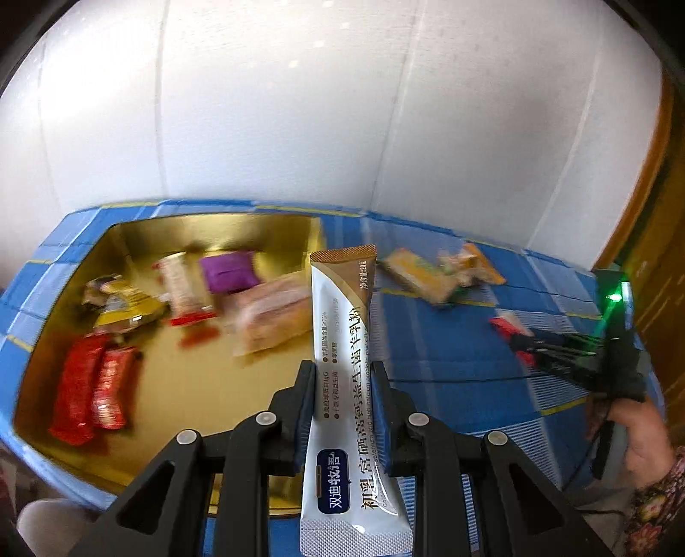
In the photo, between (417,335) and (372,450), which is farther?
(417,335)

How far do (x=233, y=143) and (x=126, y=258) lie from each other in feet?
0.817

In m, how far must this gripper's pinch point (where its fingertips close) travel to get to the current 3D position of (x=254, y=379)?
0.092

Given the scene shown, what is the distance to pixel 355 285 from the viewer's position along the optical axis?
133 millimetres

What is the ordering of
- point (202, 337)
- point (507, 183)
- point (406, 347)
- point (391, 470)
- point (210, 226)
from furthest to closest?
point (507, 183) > point (210, 226) > point (406, 347) > point (202, 337) > point (391, 470)

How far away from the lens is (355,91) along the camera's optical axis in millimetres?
312

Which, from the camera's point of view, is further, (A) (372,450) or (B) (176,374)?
(B) (176,374)

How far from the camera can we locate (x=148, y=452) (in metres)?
0.128

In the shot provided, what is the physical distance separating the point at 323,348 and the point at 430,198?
415mm

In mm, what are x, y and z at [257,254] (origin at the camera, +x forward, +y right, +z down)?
(297, -94, -49)

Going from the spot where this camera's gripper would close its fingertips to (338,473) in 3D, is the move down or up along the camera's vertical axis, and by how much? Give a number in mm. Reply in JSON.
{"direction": "down", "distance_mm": 34}

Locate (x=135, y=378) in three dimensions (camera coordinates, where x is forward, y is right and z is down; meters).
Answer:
(0.163, -0.167, 0.068)

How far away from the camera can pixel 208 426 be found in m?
0.155

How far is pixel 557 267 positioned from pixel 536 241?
8.7 cm

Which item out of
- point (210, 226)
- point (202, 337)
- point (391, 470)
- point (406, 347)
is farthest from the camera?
point (210, 226)

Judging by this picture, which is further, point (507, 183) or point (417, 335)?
point (507, 183)

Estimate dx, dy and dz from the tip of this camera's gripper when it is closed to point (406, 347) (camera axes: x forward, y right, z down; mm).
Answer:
(101, 63, 11)

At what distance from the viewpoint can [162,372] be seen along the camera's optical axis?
175mm

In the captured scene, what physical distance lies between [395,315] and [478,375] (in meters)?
0.104

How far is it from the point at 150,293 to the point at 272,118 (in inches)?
12.28

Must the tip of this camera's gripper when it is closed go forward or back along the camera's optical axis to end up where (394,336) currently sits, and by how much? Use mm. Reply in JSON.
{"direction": "forward", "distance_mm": 108}

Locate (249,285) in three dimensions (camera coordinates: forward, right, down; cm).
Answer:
(24.4, -8.5, -1.0)

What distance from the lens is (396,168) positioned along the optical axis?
1.326ft

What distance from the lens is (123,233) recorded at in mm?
255

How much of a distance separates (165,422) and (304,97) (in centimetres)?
43.7

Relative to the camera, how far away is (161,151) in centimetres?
34.6

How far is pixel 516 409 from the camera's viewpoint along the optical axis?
7.65 inches
